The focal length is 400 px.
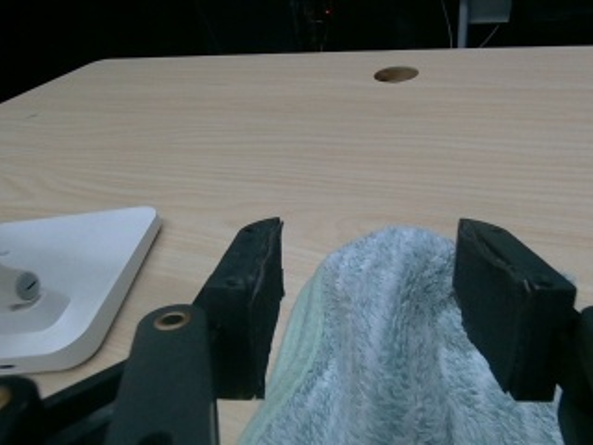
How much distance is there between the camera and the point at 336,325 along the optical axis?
0.170 metres

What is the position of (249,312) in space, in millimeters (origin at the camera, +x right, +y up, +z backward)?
(-8, -16, -72)

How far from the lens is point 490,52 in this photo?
0.443m

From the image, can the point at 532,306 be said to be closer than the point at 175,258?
Yes

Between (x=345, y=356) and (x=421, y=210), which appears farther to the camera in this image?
(x=421, y=210)

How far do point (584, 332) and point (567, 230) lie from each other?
0.184 meters

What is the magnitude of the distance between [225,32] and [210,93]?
1.339 m

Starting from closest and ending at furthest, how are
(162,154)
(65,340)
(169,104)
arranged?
1. (65,340)
2. (162,154)
3. (169,104)

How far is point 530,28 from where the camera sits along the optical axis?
1231 mm

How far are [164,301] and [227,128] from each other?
0.708 ft

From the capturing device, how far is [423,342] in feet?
0.469

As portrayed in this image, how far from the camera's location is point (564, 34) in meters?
1.241

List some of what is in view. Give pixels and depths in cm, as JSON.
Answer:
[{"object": "cloth", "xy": [395, 306], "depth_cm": 13.8}]

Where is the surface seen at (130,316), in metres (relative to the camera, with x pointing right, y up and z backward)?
(-0.090, -0.051, -0.229)

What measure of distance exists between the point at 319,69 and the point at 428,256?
15.43 inches

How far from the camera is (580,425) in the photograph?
0.205 ft

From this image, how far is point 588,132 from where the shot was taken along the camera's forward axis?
0.285 meters

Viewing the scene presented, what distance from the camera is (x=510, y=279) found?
73 millimetres
